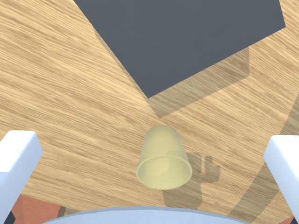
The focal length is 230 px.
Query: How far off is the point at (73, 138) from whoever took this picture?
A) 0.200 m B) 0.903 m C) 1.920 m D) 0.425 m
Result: D
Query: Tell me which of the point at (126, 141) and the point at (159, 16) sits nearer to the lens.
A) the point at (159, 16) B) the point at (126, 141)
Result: A
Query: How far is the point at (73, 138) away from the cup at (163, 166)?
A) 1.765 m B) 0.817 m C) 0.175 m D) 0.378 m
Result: C
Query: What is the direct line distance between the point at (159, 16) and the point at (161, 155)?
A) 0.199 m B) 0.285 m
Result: A
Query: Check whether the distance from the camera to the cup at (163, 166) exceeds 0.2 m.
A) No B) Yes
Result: B
